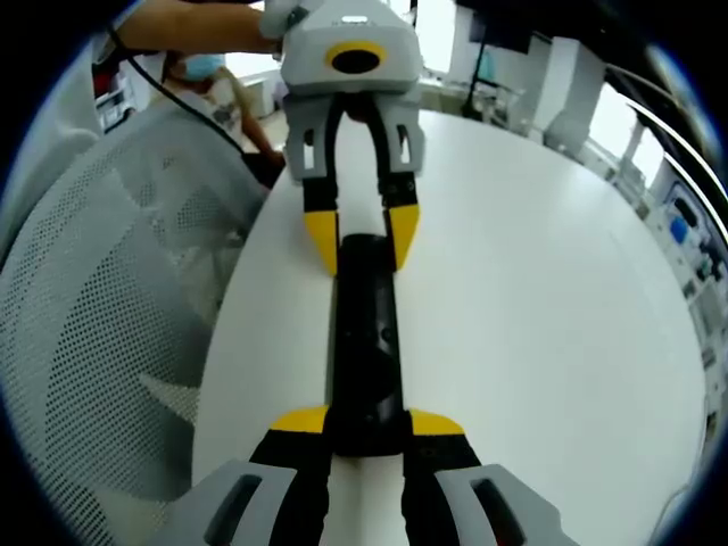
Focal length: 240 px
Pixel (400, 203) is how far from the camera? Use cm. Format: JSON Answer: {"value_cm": 14.8}
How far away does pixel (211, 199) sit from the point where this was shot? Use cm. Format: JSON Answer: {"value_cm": 17.1}
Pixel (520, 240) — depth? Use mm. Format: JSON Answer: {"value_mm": 212}
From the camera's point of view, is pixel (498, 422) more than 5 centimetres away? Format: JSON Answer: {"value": true}
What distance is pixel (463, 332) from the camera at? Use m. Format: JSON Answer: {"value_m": 0.153}
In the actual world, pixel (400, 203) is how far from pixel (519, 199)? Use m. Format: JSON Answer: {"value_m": 0.229}
